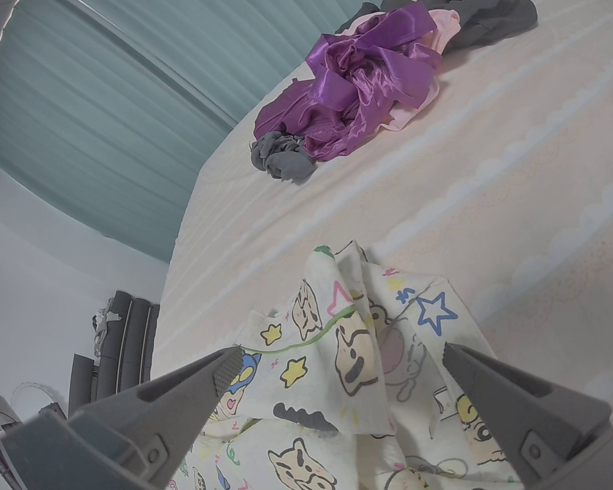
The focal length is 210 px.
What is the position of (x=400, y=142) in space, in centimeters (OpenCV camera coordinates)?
(9.4, -10.6, 19.3)

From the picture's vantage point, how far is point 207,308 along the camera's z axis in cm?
32.7

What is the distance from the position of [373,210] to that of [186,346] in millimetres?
380

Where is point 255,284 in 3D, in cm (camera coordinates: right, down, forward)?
(-6.2, 4.8, 25.6)

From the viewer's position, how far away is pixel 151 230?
71.24 inches

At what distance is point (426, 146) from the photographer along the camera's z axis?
16.8cm

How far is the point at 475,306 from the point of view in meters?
0.10

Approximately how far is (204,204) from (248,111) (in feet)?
3.28

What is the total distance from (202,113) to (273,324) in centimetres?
159.3

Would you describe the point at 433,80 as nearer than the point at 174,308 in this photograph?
Yes

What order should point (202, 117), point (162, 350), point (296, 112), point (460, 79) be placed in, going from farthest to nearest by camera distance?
point (202, 117)
point (162, 350)
point (296, 112)
point (460, 79)

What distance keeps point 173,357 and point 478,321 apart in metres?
0.49

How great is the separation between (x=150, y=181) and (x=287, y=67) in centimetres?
133.6

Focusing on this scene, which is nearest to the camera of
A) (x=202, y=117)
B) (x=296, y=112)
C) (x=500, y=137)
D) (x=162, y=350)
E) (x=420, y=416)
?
(x=420, y=416)

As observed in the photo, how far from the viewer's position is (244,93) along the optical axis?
1213 millimetres

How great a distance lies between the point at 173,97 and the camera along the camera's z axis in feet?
3.69

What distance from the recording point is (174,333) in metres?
0.41

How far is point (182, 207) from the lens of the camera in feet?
5.79

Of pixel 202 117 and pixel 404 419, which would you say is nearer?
pixel 404 419

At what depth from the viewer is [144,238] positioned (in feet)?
6.05

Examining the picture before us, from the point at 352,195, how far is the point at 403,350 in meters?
0.15

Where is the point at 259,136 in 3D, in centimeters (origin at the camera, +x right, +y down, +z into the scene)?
(-9.8, -21.6, 40.0)
